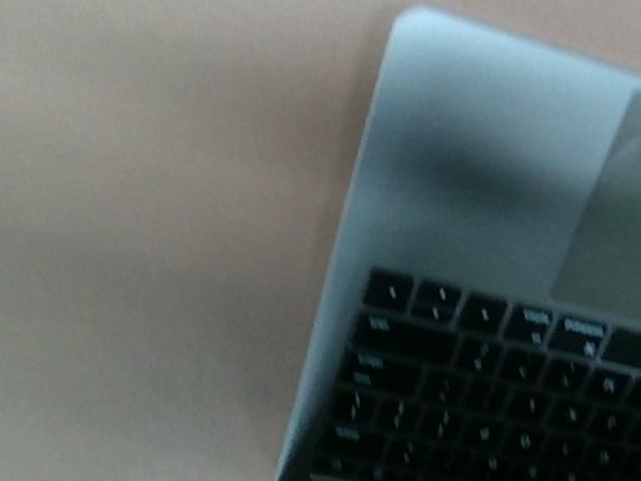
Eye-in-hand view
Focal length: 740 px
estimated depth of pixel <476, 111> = 25.1 centimetres.
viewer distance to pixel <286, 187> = 27.1 centimetres.
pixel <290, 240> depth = 27.9 centimetres.
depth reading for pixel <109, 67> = 25.9 centimetres.
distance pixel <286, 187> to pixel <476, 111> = 7.2 centimetres.
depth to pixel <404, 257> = 27.3 centimetres.
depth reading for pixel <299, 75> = 25.5 centimetres.
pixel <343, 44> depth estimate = 25.1 centimetres.
